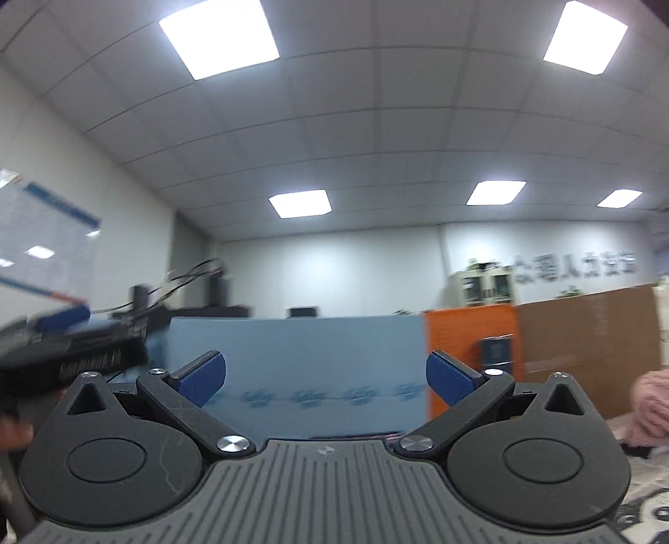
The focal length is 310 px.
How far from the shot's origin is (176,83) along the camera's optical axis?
1.627 meters

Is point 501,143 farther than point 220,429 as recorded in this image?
Yes

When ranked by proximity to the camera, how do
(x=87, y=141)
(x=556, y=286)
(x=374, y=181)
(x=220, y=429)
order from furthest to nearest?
(x=556, y=286)
(x=374, y=181)
(x=87, y=141)
(x=220, y=429)

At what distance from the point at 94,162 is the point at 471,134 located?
343.2 cm

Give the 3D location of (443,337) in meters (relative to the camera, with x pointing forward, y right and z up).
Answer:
(0.594, 0.225, -0.117)

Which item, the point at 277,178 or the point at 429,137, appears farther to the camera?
the point at 277,178

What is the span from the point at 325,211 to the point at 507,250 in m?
2.622

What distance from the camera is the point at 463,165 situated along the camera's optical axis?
9.069ft

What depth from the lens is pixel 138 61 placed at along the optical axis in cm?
133.6

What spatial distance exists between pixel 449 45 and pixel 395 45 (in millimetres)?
340

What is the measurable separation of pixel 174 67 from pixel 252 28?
2.078 ft

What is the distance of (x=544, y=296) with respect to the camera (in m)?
3.672

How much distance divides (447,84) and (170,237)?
3323 millimetres

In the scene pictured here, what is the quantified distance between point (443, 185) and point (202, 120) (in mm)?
2491

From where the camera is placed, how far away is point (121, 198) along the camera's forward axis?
8.420 feet

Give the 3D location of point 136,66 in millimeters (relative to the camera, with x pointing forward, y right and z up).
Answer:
(1372, -1285, 1402)

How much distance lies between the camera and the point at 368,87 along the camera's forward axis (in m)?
1.836

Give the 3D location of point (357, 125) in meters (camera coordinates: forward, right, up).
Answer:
(2.247, 0.201, 1.220)

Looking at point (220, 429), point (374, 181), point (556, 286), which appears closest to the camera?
point (220, 429)

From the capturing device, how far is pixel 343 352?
538mm

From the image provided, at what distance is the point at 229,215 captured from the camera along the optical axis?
12.225 feet

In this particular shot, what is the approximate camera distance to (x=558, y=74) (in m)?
1.395

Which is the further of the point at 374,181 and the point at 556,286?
the point at 556,286
